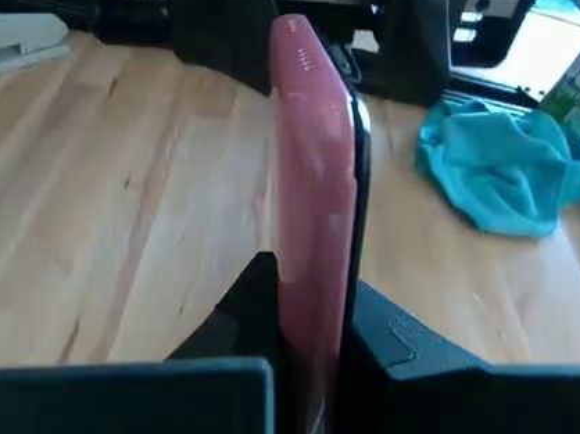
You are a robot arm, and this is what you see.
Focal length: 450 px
> Which direction, right or left, gets the pink phone over to the microfiber cloth at 514,168?
right
> I'm curious, is the microfiber cloth at 514,168 wider than 70 millimetres?
yes
> Camera-relative depth: does the pink phone move closer or farther to get to the microfiber cloth at 514,168?
farther
